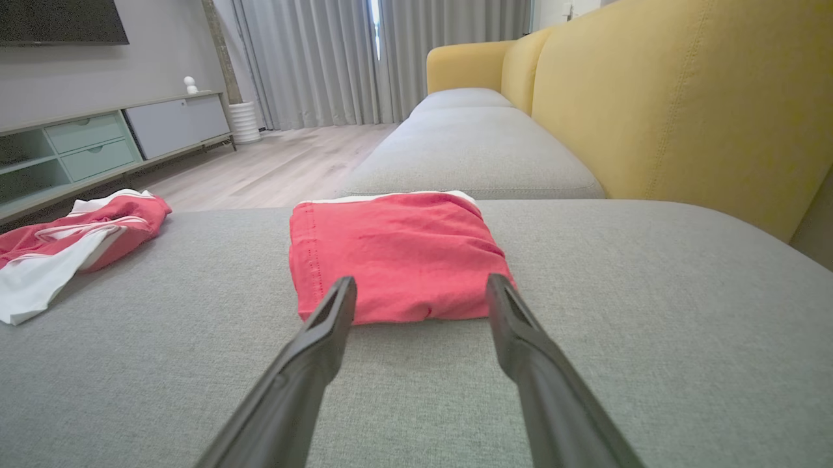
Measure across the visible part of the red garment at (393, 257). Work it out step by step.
Real size: about 16.6 cm
Edges: (289, 263), (503, 252)
Apparent size = sqrt((503 - 289)^2 + (263 - 252)^2) = 214 px
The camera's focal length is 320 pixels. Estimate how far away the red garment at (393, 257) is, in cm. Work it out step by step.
Depth = focal length * real size / apparent size = 320 * 16.6 / 214 = 24.8 cm
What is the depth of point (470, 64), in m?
2.486
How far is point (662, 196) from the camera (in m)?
0.548
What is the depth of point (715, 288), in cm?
25.8
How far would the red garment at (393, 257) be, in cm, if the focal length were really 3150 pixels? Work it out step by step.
Depth = focal length * real size / apparent size = 3150 * 16.6 / 214 = 244.3 cm
